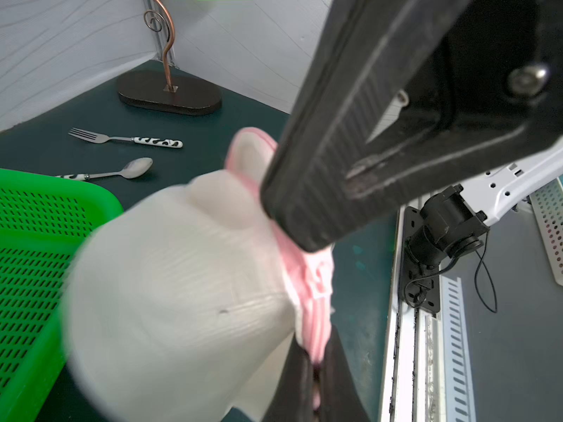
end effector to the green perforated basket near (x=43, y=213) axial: 0.19 m
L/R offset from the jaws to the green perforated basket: Left by 0.34 m
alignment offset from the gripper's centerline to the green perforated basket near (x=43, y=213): Left by 0.34 m and down by 0.05 m
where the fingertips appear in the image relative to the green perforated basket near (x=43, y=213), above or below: Below
